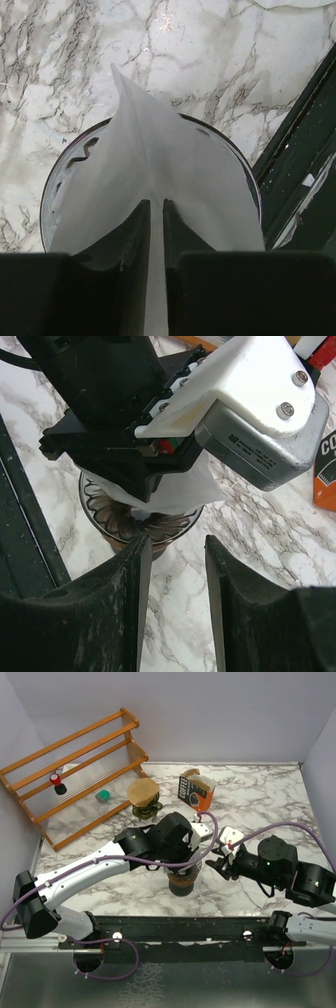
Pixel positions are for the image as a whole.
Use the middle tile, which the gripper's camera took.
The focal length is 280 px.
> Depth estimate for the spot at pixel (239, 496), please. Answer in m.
The depth is 0.475m.
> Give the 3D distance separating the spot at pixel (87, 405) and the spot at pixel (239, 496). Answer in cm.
~37.5cm
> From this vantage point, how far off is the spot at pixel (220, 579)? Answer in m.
Its depth is about 0.084m.
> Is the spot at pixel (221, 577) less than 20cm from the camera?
Yes
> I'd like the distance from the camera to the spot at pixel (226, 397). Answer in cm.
It's about 9.0cm away.
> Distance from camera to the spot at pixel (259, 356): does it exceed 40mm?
Yes
